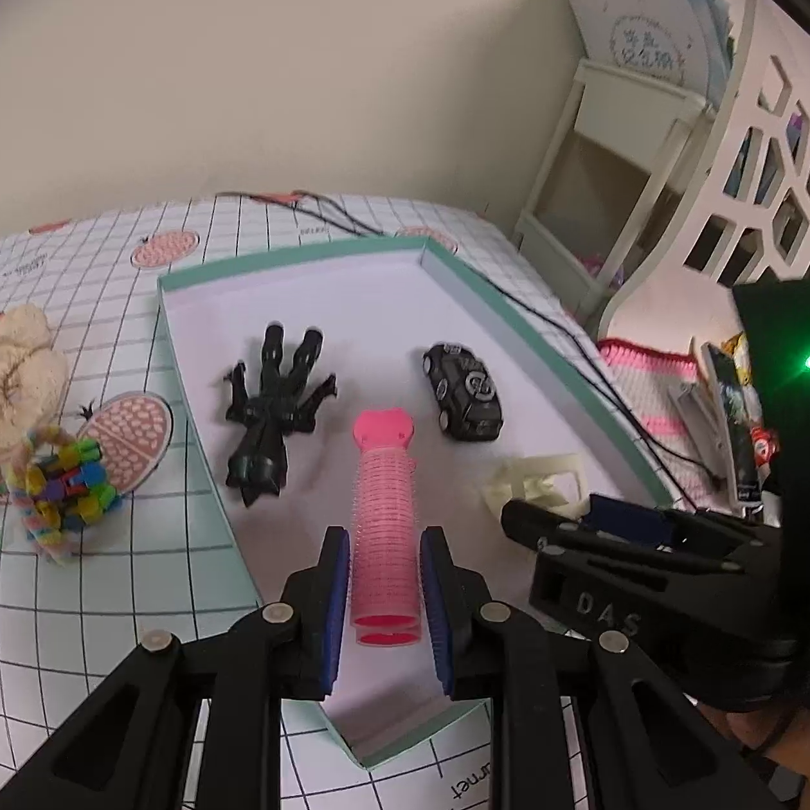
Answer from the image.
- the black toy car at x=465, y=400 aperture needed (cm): 3.5
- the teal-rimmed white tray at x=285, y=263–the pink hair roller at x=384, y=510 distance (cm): 21.4
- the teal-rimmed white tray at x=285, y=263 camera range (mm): 269
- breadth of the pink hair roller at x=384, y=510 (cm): 2.3
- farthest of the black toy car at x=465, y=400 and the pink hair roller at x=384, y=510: black toy car
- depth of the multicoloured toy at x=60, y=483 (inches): 5.0
